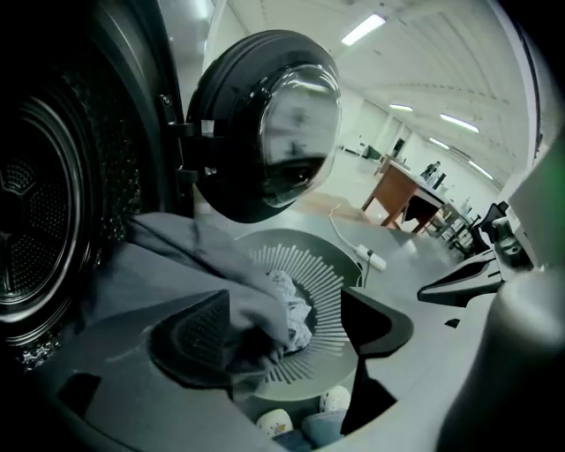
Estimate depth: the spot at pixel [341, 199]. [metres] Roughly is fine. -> Maybe 1.49m.
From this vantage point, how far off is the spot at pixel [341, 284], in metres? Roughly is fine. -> 0.33m or so.
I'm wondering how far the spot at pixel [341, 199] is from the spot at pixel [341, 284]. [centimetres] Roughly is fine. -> Close to 134cm.
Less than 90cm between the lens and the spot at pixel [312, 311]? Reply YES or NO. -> YES.
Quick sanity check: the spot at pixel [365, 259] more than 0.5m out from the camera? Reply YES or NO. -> YES.
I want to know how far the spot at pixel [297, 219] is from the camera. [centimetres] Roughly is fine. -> That's 80cm.
